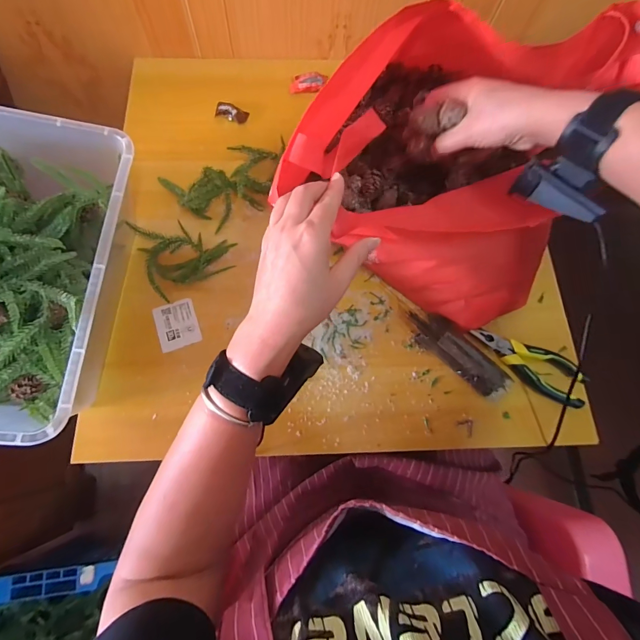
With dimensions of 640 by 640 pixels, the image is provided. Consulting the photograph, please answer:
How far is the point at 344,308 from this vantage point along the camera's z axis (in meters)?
0.465

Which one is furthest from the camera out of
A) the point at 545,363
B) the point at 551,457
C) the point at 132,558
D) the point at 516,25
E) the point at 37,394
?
the point at 551,457

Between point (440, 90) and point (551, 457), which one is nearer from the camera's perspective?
point (440, 90)

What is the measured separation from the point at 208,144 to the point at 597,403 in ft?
2.598

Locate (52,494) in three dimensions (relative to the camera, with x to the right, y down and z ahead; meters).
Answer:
(-0.512, 0.331, 0.690)

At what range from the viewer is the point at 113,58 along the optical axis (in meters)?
0.561

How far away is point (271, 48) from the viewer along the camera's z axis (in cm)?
55.6

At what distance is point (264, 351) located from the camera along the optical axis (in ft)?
0.830

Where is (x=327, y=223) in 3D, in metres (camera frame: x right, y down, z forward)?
(0.005, -0.073, 0.269)

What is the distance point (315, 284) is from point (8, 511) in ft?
2.221

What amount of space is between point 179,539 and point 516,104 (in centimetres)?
42.9

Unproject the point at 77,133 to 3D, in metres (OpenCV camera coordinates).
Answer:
(-0.245, -0.188, 0.346)

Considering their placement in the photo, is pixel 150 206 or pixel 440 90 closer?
pixel 440 90

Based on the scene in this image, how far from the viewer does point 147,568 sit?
0.252 metres

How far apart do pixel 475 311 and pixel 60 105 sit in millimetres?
801

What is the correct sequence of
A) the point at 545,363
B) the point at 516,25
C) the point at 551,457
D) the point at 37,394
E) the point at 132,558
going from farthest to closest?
the point at 551,457 > the point at 516,25 > the point at 545,363 > the point at 37,394 > the point at 132,558

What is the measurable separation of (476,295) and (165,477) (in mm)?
359

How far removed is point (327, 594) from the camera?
0.226 meters

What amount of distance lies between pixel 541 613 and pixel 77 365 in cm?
34.5

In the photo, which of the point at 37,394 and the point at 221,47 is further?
the point at 221,47

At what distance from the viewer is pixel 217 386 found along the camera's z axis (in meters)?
0.263

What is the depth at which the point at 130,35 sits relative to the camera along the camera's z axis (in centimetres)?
52.5

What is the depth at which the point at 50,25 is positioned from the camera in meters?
0.500
